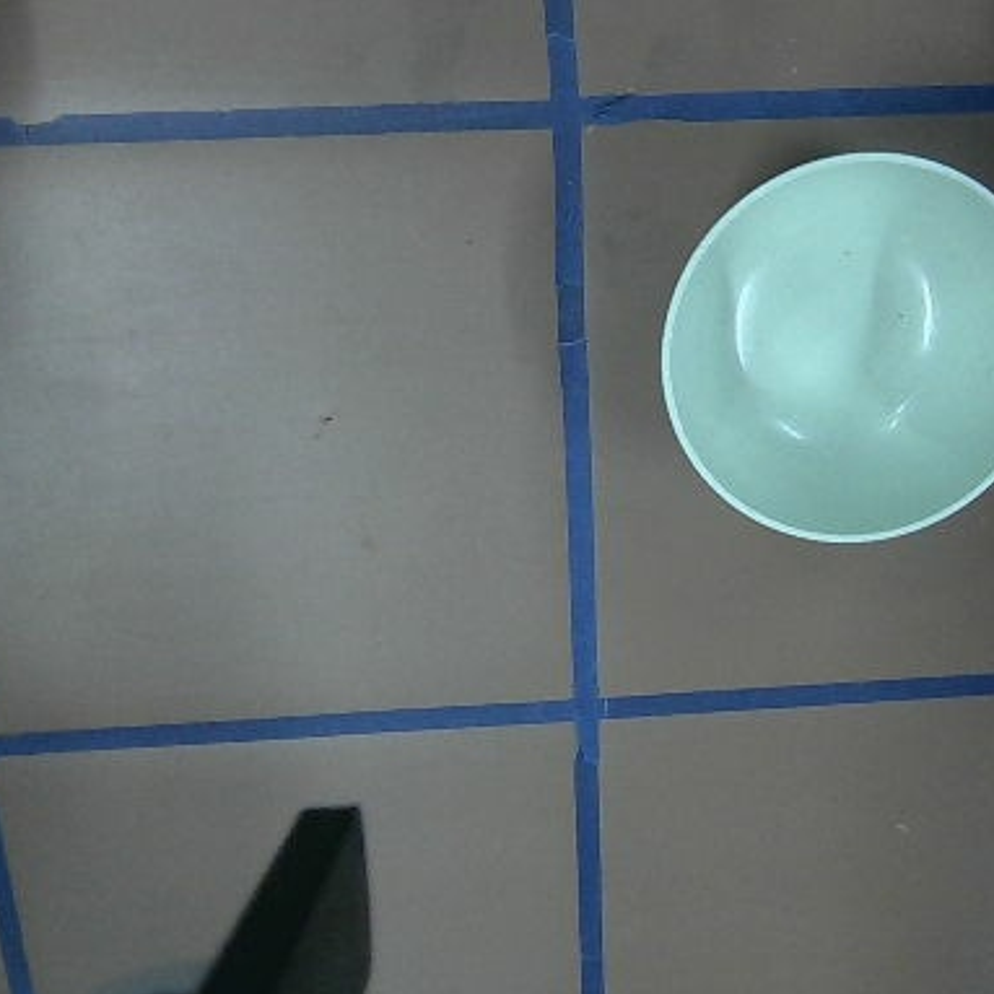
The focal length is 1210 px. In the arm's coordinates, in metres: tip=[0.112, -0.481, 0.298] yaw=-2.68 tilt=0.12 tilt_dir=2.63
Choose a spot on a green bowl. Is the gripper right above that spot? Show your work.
Green bowl: pixel (857, 354)
Spot straight below the gripper: (611, 374)
Offset right in the image ~ 0.093 m
Offset up in the image ~ 0.006 m
Image right, in the arm's axes = (cos(yaw), sin(yaw)) = (cos(-2.68), sin(-2.68)) = (-0.895, -0.445)
Image up, in the arm's axes = (-sin(yaw), cos(yaw)) = (0.445, -0.895)
Move = offset right * image right + offset up * image up = 0.093 * (-0.895, -0.445) + 0.006 * (0.445, -0.895) = (-0.081, -0.047) m
Target = tip + move = (0.112, -0.481) + (-0.081, -0.047) = (0.031, -0.528) m
Distance to move = sqrt((-0.081)**2 + (-0.047)**2) = 0.094 m
Lined up (within 0.02 m)? 0.094 >= 0.02, so no
